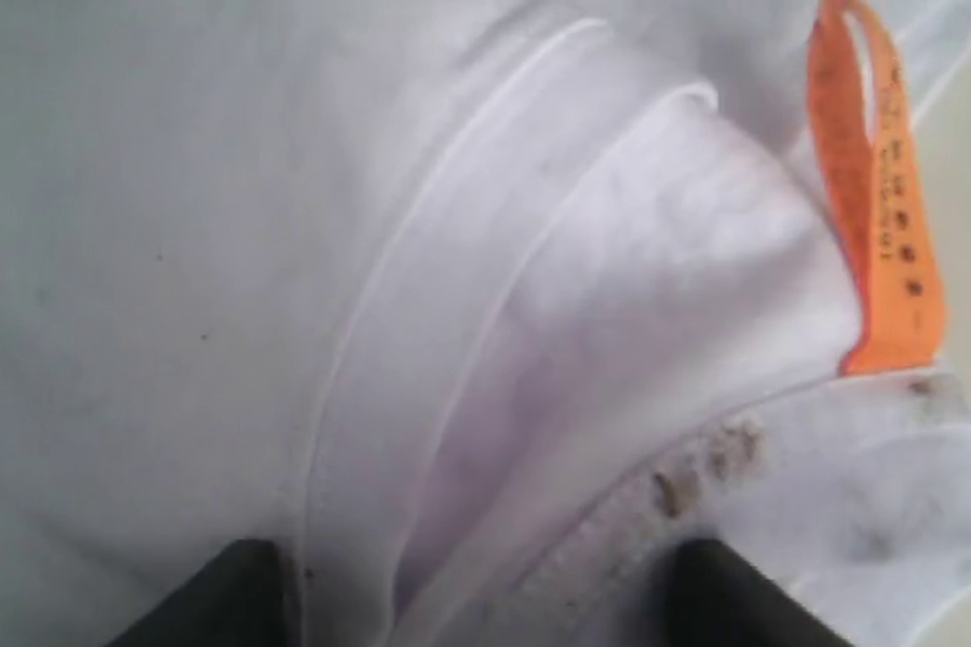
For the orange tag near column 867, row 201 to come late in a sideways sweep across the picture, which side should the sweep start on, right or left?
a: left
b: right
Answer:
a
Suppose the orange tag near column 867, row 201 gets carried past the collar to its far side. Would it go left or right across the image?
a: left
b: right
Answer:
a
